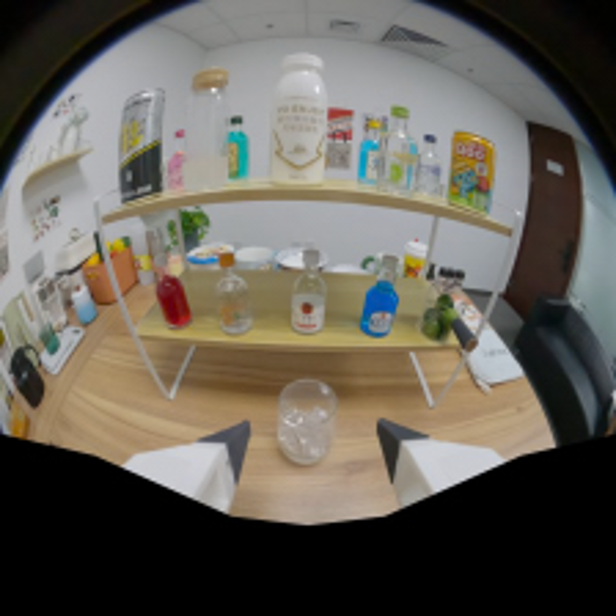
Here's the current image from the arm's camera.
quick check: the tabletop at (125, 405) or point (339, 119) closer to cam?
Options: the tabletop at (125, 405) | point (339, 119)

the tabletop at (125, 405)

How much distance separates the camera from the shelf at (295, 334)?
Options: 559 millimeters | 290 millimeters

290 millimeters

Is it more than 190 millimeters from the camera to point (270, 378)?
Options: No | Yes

Yes

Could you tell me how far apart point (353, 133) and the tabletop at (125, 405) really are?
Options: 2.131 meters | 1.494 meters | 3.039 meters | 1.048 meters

2.131 meters

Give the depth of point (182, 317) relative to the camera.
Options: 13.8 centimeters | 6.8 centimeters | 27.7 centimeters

27.7 centimeters

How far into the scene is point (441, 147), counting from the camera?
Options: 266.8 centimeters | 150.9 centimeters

150.9 centimeters

